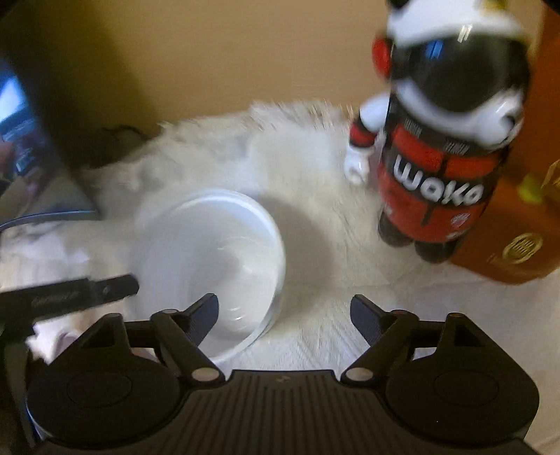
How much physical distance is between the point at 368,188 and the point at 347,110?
87mm

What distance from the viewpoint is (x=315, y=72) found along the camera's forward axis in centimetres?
21.6

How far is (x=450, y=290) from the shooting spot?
0.706 ft

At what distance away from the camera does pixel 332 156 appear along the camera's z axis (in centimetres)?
25.1

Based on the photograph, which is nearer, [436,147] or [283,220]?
[436,147]

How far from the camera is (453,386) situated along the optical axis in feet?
0.145

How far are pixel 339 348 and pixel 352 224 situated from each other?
127 mm

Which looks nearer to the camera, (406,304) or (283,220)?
(406,304)

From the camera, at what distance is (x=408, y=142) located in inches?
5.56

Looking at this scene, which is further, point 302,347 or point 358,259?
point 358,259

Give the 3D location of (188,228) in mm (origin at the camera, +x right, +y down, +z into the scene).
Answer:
(-92, -6, 249)

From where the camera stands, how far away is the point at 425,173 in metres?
0.143

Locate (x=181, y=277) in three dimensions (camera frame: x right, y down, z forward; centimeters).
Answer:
(-10.6, 4.6, 26.0)

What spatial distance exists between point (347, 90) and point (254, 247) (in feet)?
0.622

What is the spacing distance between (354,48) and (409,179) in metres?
0.137

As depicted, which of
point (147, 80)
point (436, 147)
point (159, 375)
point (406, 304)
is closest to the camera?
point (159, 375)

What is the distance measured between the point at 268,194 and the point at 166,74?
19.2cm

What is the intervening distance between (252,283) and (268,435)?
229mm

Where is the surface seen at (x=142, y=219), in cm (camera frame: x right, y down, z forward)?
(-17.4, -1.9, 29.4)

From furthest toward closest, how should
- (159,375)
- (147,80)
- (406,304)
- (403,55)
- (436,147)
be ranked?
1. (147,80)
2. (406,304)
3. (436,147)
4. (403,55)
5. (159,375)

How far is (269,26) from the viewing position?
0.184 metres

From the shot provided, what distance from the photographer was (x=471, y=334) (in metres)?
0.065

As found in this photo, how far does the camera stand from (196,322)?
0.325ft
